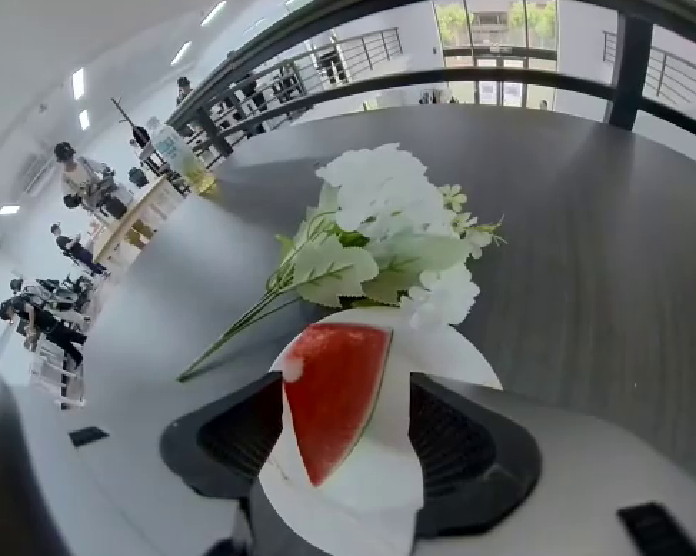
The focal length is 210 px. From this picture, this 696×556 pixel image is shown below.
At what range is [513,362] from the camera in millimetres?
104

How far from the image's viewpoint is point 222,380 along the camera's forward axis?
163 millimetres

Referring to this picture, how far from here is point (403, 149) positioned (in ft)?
0.838

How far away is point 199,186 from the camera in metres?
0.436

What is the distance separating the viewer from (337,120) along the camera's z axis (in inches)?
15.82

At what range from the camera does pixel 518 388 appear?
0.097 m

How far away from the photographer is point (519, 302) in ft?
0.393

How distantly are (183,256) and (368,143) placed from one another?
35.1 cm

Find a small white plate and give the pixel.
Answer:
[356, 492]

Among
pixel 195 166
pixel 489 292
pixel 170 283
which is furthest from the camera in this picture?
pixel 195 166

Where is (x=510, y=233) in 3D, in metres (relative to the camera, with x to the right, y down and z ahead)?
(0.129, -0.034, 0.146)

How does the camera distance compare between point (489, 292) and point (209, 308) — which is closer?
point (489, 292)

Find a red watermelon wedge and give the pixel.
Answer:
[335, 398]

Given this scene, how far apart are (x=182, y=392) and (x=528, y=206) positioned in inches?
14.40

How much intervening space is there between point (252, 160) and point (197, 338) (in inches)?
16.47

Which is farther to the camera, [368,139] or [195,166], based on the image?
[195,166]

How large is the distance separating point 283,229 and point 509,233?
0.746 ft

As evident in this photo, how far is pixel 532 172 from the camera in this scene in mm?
169

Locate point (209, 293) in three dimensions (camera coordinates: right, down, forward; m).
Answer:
(-0.165, 0.020, 0.232)
